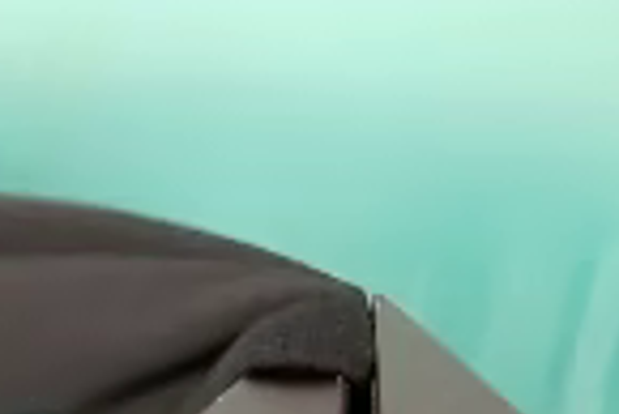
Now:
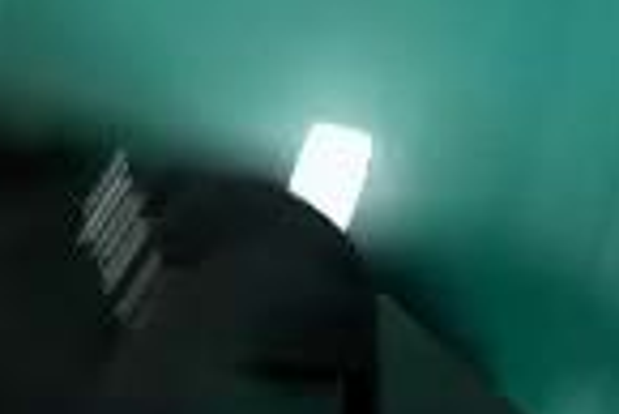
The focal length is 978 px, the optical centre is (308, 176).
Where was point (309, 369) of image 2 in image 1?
on the gripper
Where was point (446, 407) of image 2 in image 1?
on the gripper
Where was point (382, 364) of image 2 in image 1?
on the gripper
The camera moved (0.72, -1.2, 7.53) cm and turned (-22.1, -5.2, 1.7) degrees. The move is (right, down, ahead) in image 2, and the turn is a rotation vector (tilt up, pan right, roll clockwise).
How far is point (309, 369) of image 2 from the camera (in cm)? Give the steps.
Same point in image 1: it moves with the camera, so can't triangulate
Depth by eye ≈ 13.1 cm
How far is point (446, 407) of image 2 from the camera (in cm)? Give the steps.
Same point in image 1: it moves with the camera, so can't triangulate
Depth by eye ≈ 11.8 cm
